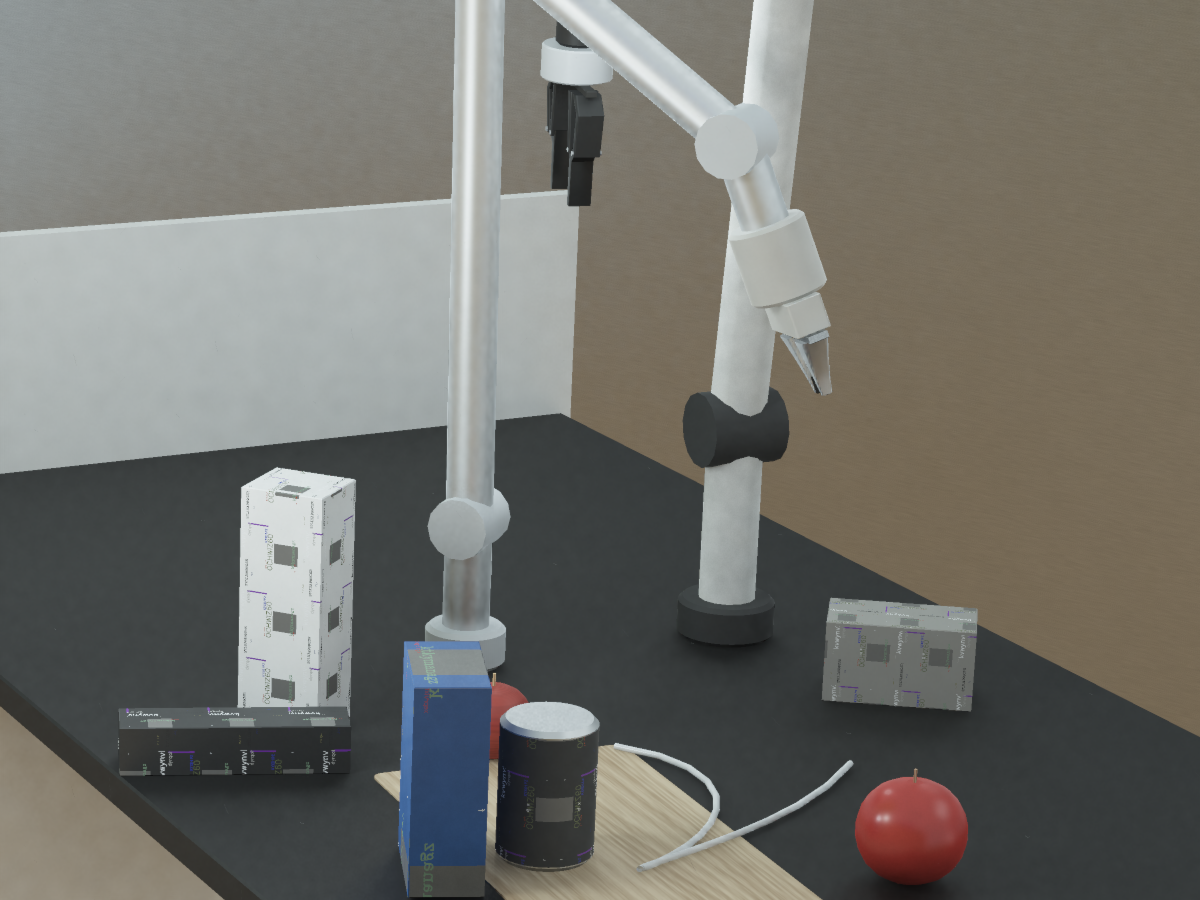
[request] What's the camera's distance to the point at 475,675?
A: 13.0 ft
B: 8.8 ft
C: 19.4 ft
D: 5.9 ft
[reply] B
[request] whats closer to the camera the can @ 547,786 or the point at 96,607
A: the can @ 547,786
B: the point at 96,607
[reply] A
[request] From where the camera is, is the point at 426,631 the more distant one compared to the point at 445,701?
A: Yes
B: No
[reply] A
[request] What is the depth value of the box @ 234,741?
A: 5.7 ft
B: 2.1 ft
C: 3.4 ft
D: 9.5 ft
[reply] D
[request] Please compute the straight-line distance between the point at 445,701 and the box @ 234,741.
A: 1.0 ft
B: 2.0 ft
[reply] A
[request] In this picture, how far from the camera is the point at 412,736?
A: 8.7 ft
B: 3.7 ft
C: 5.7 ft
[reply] A
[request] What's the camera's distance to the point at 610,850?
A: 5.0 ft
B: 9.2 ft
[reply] B
